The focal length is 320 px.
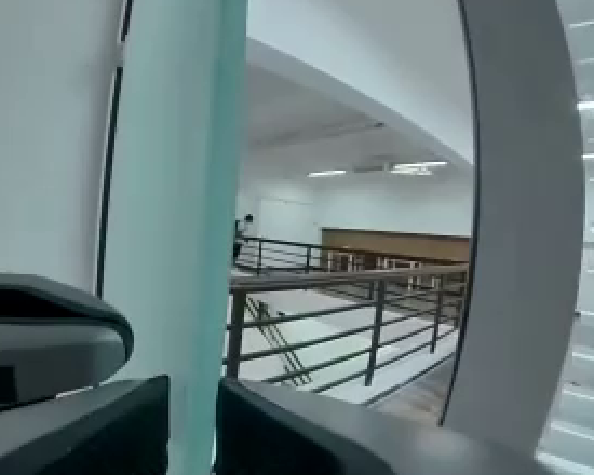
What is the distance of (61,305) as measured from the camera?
130mm

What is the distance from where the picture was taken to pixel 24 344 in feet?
0.303

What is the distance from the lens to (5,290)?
124 millimetres

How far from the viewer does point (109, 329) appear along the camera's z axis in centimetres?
12.1

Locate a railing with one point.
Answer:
(344, 307)
